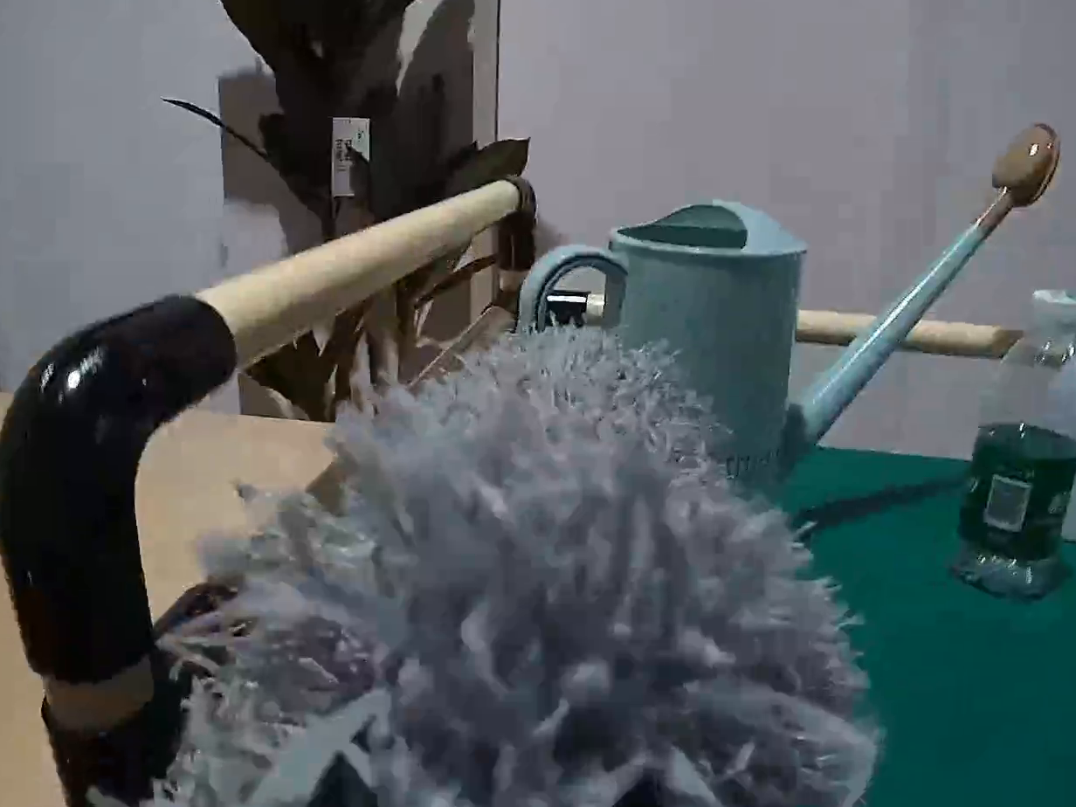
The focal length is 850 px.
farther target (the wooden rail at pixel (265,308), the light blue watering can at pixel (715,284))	the light blue watering can
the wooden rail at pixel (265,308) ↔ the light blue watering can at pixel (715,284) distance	25 cm
